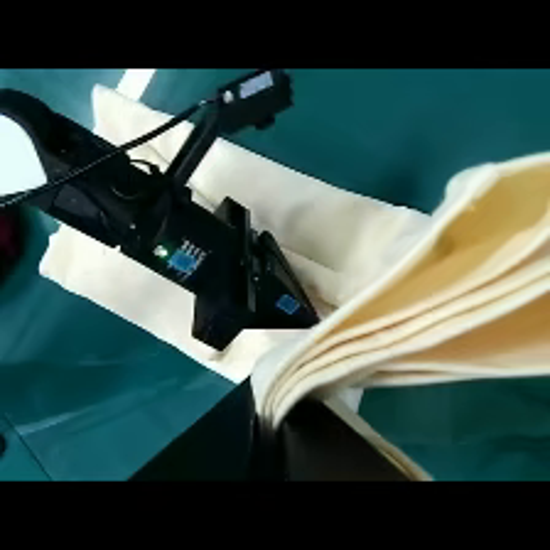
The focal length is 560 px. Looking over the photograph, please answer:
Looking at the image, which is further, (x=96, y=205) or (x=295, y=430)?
(x=96, y=205)

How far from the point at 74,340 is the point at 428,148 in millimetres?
389

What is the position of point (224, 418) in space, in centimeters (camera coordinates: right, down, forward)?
(-0.3, 2.7, 13.3)

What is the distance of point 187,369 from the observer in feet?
1.70

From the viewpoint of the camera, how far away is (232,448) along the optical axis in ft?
0.38

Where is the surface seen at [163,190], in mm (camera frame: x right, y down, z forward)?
(-49, -74, 363)

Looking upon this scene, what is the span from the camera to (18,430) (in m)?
0.63

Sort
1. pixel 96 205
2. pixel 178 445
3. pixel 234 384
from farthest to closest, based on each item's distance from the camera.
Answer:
1. pixel 234 384
2. pixel 96 205
3. pixel 178 445

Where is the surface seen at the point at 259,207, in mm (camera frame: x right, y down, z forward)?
(17, -85, 486)

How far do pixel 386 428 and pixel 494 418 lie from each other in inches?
2.99

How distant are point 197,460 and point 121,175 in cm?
27.4

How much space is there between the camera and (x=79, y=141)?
0.35 meters

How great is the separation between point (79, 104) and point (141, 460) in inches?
15.15

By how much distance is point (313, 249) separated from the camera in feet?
1.52

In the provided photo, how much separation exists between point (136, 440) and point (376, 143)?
34.5 centimetres

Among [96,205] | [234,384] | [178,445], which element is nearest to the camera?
[178,445]

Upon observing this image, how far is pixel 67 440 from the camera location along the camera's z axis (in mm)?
589

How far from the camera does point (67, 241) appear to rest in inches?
23.15

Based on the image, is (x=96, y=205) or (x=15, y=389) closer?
(x=96, y=205)

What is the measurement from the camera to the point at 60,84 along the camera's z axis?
0.64m

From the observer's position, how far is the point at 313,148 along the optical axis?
474 millimetres

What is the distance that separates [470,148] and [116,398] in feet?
1.26
